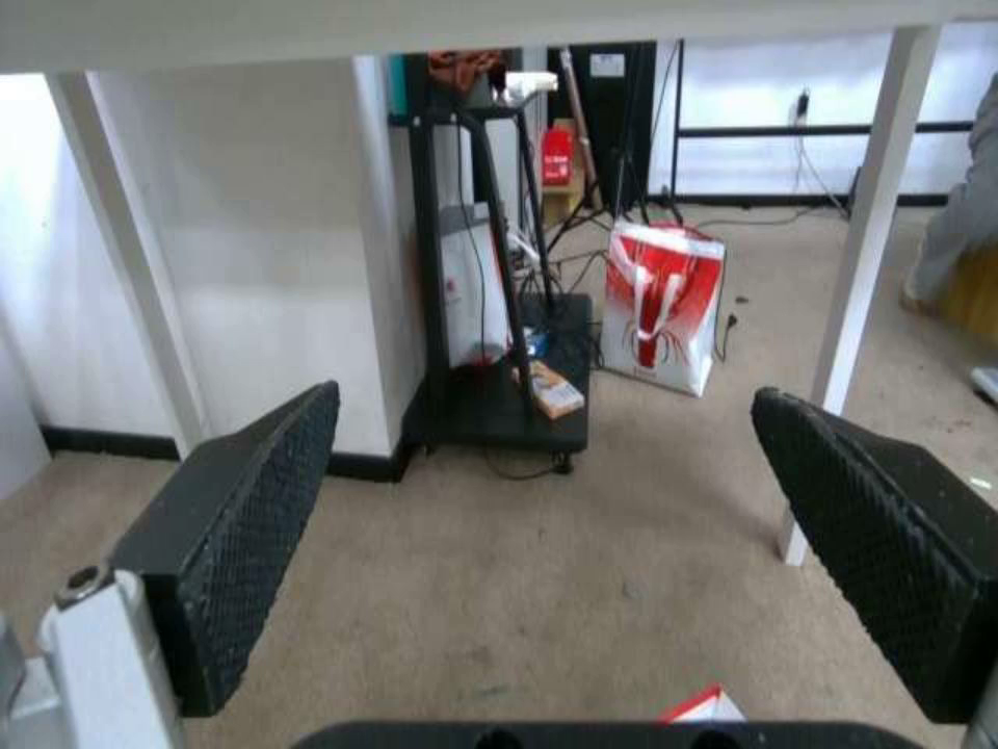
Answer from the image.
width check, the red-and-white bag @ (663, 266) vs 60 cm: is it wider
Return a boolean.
false

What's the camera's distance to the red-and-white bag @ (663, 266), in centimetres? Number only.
122.3

